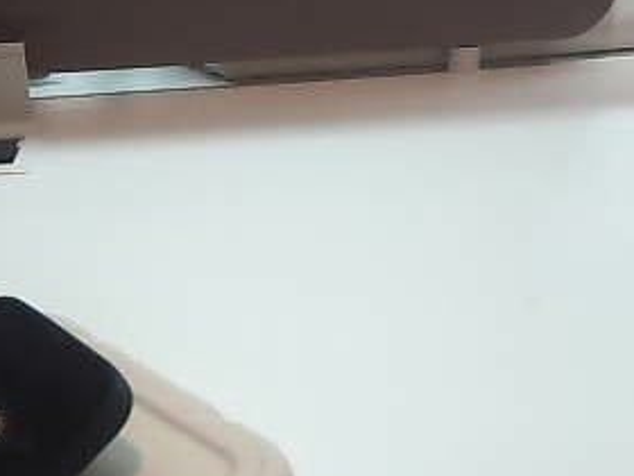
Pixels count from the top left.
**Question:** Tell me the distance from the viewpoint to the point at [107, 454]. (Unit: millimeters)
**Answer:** 295 mm

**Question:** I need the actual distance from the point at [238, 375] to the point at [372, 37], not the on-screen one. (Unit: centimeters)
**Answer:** 41.3 cm

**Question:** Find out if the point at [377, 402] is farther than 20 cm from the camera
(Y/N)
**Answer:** Y

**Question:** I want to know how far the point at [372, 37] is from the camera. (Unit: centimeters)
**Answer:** 77.7 cm

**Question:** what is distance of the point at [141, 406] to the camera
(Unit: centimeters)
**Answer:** 31.5 cm

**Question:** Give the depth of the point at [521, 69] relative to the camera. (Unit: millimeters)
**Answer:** 806 mm

